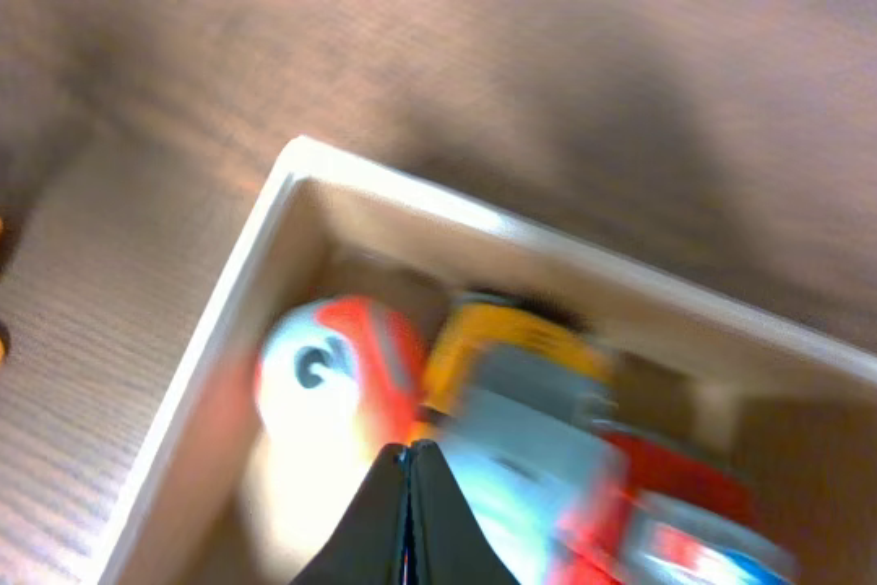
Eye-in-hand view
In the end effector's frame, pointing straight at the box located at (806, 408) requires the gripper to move down.
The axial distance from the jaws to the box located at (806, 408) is 7.8 cm.
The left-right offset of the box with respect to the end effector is 14.0 cm to the right.
